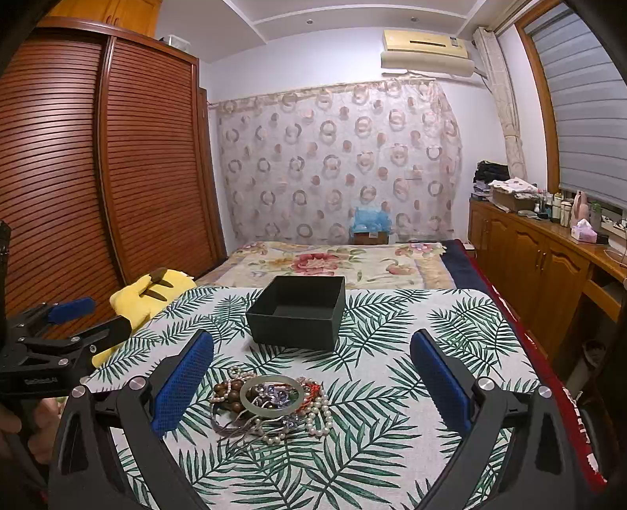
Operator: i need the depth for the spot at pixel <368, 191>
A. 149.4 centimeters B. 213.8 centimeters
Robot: B
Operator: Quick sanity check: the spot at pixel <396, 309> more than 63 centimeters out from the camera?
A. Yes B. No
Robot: B
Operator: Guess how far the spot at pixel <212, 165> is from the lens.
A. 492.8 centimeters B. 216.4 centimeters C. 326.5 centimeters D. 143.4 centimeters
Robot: B
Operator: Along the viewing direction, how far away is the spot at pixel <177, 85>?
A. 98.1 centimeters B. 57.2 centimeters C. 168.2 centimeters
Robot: A
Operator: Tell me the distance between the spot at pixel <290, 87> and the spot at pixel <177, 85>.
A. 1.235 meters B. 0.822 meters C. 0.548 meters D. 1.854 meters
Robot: A
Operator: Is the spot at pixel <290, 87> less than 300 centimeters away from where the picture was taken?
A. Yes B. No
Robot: A
